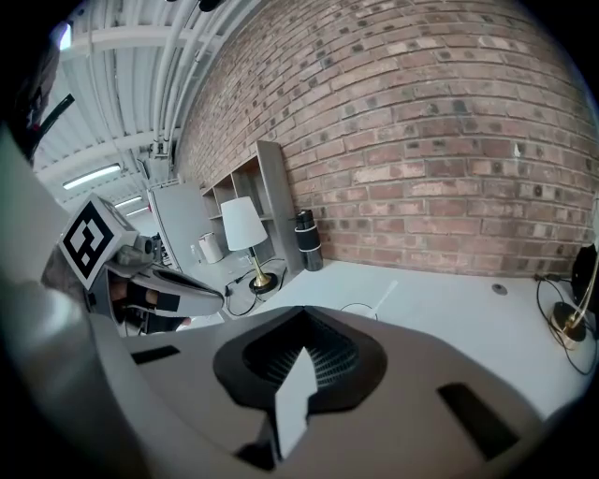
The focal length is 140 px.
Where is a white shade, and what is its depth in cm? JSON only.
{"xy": [244, 230], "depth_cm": 46.8}
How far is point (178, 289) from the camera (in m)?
0.112
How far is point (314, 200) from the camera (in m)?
0.586
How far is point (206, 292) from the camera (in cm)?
14.0
